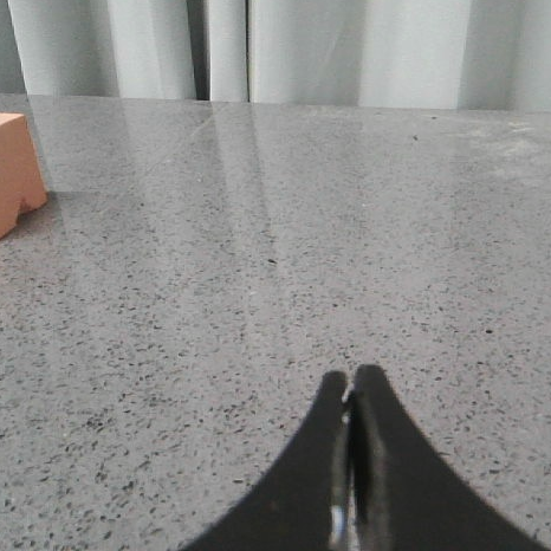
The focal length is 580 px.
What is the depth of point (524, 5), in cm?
59.6
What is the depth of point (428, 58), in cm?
61.5
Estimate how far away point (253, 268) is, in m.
0.321
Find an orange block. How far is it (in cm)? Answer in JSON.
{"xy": [6, 174], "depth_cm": 35.0}
